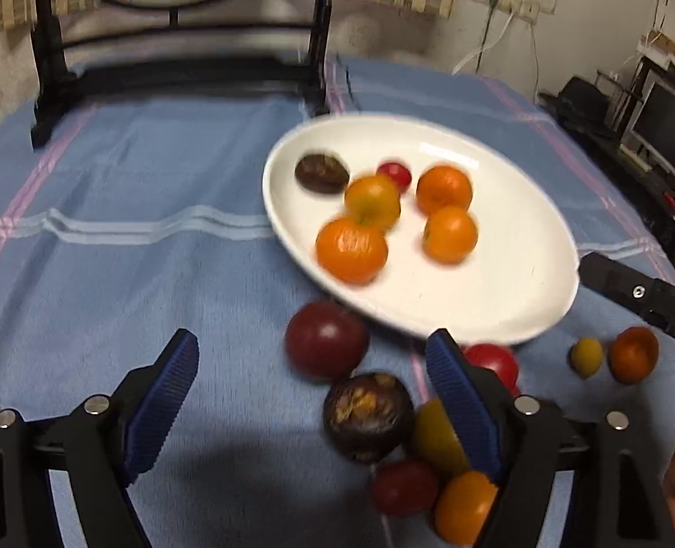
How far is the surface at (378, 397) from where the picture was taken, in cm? Approx. 16 centimetres
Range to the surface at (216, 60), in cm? Approx. 33 centimetres
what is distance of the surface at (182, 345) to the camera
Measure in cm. Approx. 10 centimetres
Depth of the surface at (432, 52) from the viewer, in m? Approx. 0.97 metres
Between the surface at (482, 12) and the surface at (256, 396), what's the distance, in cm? Approx. 127 centimetres
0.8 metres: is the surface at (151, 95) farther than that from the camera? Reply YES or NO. NO
